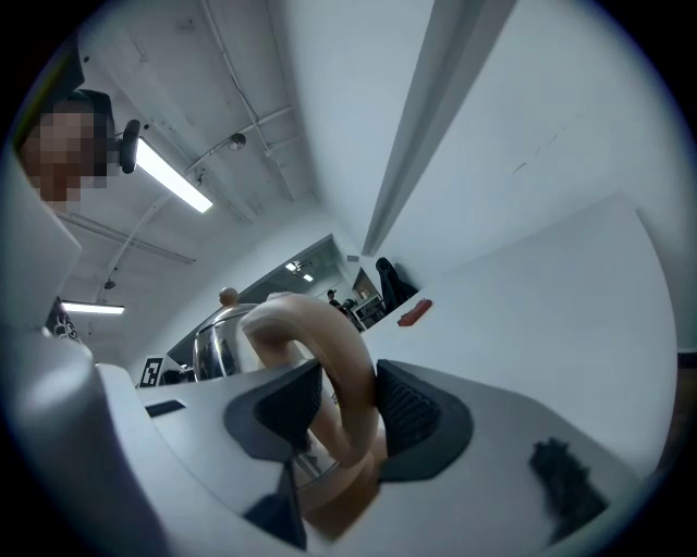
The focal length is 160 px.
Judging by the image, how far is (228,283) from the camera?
272.5cm

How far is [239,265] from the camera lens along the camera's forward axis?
2.780 meters

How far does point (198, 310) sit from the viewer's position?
2.603 meters

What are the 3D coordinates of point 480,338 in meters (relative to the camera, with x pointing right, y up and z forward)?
(0.239, -0.110, 0.243)

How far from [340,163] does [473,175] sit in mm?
1200

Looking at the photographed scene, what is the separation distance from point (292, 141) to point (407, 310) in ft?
8.242

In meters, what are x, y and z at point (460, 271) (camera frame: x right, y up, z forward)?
(0.584, 0.039, 0.774)

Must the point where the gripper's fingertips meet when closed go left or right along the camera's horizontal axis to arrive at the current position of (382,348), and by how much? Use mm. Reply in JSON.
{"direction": "right", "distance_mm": 121}

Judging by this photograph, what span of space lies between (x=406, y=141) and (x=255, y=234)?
3037mm

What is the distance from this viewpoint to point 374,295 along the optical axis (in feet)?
15.157

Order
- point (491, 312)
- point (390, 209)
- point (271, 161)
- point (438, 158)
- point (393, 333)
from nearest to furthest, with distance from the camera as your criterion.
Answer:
point (491, 312)
point (393, 333)
point (438, 158)
point (390, 209)
point (271, 161)

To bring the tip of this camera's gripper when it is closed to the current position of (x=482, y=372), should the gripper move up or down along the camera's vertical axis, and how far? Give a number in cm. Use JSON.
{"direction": "down", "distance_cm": 8.1}

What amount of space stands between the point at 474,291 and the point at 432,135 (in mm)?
797

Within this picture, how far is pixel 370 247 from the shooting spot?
2.518 meters

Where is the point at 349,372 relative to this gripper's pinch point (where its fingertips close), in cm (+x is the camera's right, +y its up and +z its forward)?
(0.7, -0.5, -1.3)

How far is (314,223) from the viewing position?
2959 mm

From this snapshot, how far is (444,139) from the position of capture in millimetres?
592

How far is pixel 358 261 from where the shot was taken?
3140 millimetres

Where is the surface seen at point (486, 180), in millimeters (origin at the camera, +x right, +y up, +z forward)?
(619, 449, 549)

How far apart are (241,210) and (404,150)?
2.802 meters

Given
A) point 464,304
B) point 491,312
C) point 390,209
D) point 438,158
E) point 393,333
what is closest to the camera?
point 491,312

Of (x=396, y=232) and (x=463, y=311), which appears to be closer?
(x=463, y=311)

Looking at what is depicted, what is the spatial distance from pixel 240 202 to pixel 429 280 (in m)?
3.002

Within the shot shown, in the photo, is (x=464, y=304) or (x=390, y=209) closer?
(x=464, y=304)

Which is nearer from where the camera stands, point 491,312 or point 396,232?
point 491,312

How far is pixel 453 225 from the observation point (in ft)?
2.975

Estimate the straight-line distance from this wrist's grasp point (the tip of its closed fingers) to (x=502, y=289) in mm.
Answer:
443
